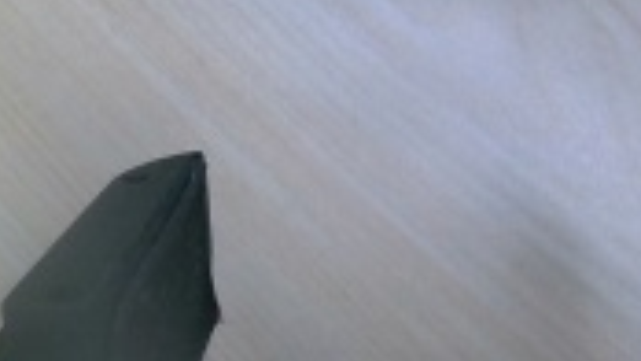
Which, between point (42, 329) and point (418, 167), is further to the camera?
point (418, 167)

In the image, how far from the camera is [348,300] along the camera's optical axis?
15.3 cm

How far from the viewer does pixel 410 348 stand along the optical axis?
5.92 inches

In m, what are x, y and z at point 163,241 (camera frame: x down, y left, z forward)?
(0.006, 0.016, 0.086)

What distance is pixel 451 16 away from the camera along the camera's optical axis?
0.508 feet

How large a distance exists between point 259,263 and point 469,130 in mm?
48

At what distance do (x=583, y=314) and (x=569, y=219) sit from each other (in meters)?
0.02

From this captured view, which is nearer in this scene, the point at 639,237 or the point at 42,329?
the point at 42,329

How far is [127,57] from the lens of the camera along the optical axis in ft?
0.53

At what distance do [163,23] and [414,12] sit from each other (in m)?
0.05

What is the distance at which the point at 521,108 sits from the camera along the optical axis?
0.15 meters

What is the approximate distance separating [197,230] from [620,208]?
0.09 meters

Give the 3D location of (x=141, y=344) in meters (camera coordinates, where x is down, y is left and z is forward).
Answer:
(0.016, 0.017, 0.078)

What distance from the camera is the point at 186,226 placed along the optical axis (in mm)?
93

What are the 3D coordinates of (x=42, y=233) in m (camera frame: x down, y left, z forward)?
(0.010, 0.054, 0.162)

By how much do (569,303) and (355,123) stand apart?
0.174 feet

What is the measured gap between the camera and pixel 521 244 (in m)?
0.15

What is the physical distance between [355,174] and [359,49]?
0.081 ft

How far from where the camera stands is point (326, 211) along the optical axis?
0.15m

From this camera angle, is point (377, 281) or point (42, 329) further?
point (377, 281)

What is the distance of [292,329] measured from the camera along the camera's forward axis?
153mm
